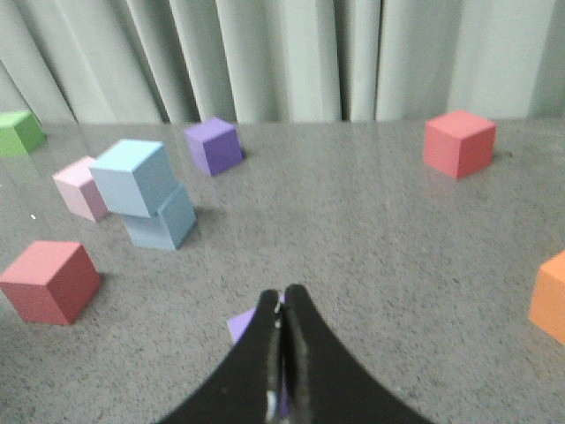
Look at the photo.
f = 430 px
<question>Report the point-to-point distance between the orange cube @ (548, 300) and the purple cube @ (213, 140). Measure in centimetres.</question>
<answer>Straight-line distance, the orange cube @ (548, 300) to the purple cube @ (213, 140): 45.6 centimeters.</answer>
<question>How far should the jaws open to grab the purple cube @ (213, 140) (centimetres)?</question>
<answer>The purple cube @ (213, 140) is approximately 7.7 centimeters in width.</answer>
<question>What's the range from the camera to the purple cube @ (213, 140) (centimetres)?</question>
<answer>Seen from the camera, the purple cube @ (213, 140) lies at a depth of 63.8 centimeters.</answer>
